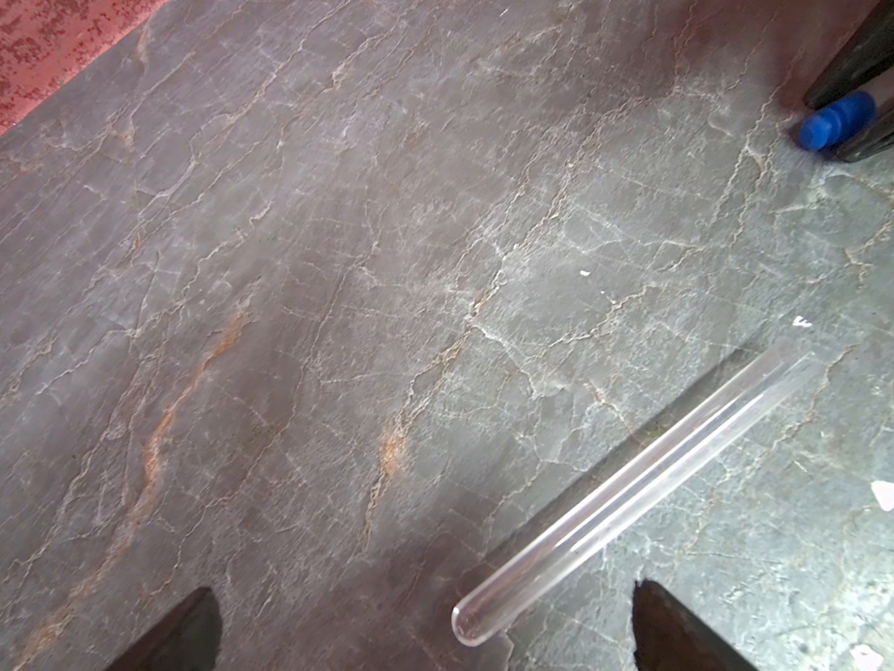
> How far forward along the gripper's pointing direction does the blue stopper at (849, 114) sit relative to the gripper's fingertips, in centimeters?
12.7
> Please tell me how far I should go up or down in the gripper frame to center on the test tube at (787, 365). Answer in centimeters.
2.2 up
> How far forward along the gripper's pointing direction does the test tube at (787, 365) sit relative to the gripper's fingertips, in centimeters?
7.2
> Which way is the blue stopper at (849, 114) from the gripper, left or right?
right
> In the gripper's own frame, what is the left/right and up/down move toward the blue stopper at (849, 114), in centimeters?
16.7 right, 9.8 up
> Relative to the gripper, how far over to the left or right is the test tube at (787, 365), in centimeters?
12.9 right
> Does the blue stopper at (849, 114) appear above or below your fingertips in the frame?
above
